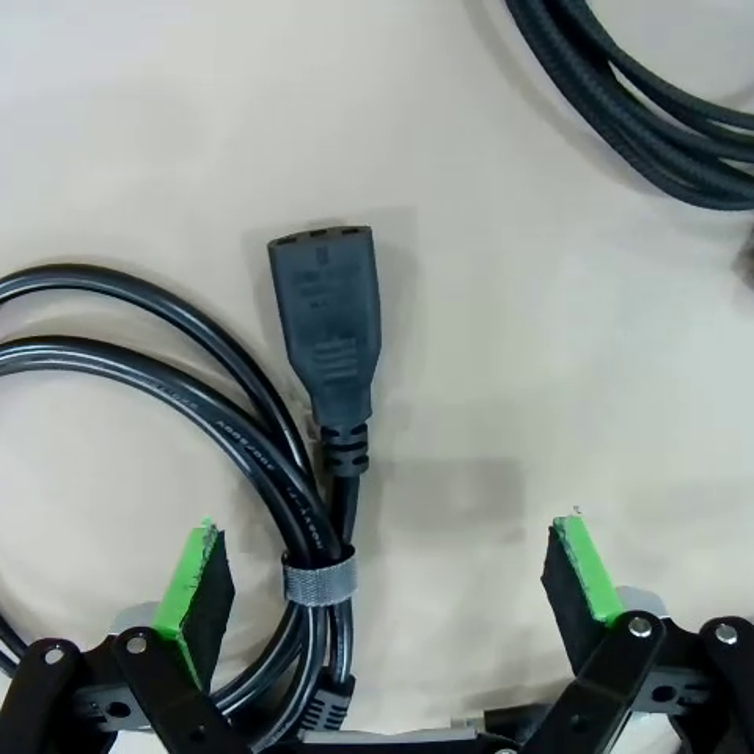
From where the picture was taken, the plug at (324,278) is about 5 in away.
